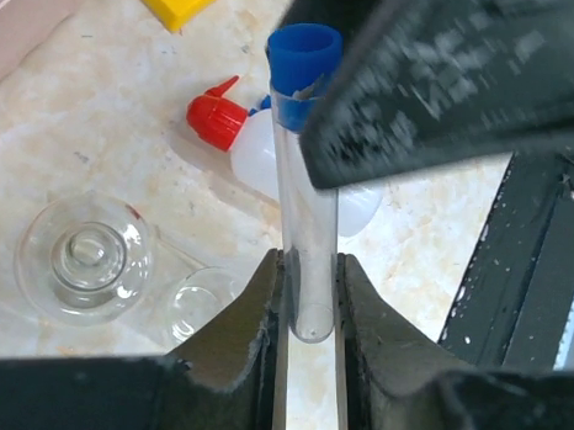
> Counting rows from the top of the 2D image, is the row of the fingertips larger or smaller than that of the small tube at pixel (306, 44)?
The row number is larger for the fingertips.
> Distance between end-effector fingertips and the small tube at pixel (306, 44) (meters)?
The straight-line distance between the gripper tips and the small tube at pixel (306, 44) is 0.073 m.
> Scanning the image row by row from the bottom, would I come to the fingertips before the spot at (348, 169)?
Yes.
